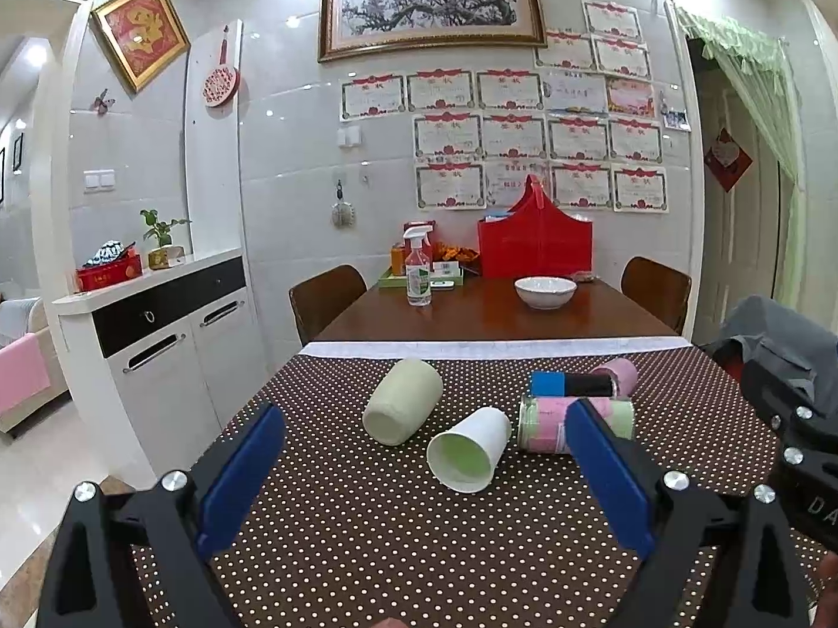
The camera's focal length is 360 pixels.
**Would the NumPy slice img[:, img.shape[1] // 2:] include the part of the white cabinet at (161, 334)?**
no

**After a 90-degree counterclockwise rotation of the image, is the pink-and-green jar positioned below or above the pale green cup at (402, 401)?**
above

**If the pink-and-green jar were nudged slightly rightward in the image, would it get farther sideways from the spray bottle at (417, 274)?**
yes

**If the left and right halves of the photo were swapped, would the part of the white cabinet at (161, 334) end up in the left half?**
no

